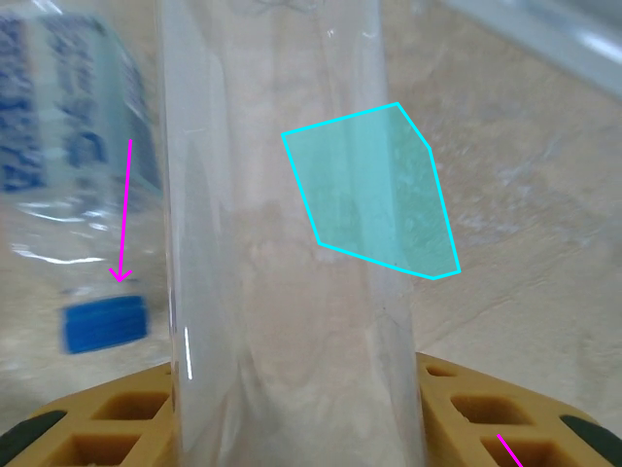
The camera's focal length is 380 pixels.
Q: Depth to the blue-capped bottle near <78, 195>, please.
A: The camera sees the blue-capped bottle near <78, 195> at a depth of 5.8 in.
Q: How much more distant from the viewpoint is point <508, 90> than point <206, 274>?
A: Relative to the camera, point <508, 90> is deeper than point <206, 274> by 5.9 in.
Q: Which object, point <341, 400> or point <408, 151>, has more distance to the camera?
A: Of point <341, 400> and point <408, 151>, the more distant from the viewpoint is point <408, 151>.
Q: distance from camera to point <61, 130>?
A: Point <61, 130> lies at roughly 5.8 in from the camera.
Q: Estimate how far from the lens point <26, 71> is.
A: The depth at point <26, 71> is 6.0 in.
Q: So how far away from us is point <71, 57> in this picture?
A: Point <71, 57> has a depth from the camera of 6.1 in.
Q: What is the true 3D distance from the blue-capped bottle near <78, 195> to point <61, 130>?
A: The Euclidean distance from the blue-capped bottle near <78, 195> to point <61, 130> measures 1.0 in.
